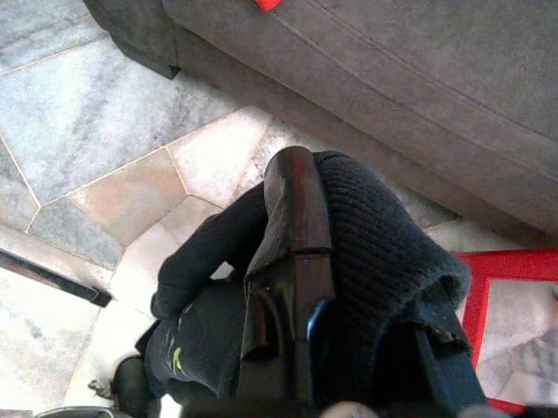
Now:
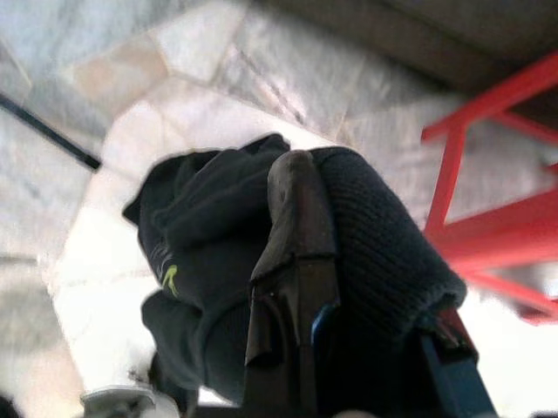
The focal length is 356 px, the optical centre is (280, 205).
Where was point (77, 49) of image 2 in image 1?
[90, 166]
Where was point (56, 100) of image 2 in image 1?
[65, 224]
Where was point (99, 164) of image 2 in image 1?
[109, 298]
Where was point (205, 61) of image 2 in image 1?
[224, 180]
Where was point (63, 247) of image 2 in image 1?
[64, 397]
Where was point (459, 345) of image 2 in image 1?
on the gripper
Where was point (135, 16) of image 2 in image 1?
[153, 129]
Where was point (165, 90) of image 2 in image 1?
[181, 212]
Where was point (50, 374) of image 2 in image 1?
out of view
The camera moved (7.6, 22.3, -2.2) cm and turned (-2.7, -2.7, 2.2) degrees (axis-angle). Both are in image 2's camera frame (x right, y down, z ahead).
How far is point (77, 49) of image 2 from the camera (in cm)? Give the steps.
In image 1: (90, 166)
Lens distortion: small
Corrected for the turn = (90, 166) rotated by (2.7, 2.7, -2.2) degrees = (108, 157)
Shift in y = 157 - 49 = 108 px
Pixels from centre = 157 - 205 = -48 px
Depth = (focal length * move down - pixels from centre * move ahead) / shift = (356 * 22.3 - (-48) * (-2.2)) / 108 = (7938.8 - 105.6) / 108 = 7833.2 / 108 = 72.5 cm
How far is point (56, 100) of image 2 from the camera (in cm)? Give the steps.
In image 1: (65, 224)
Lens distortion: small
Corrected for the turn = (65, 224) rotated by (2.7, 2.7, -2.2) degrees = (88, 215)
Shift in y = 215 - 100 = 115 px
Pixels from centre = 215 - 205 = 10 px
Depth = (focal length * move down - pixels from centre * move ahead) / shift = (356 * 22.3 - 10 * (-2.2)) / 115 = (7938.8 - (-22)) / 115 = 7960.8 / 115 = 69.2 cm
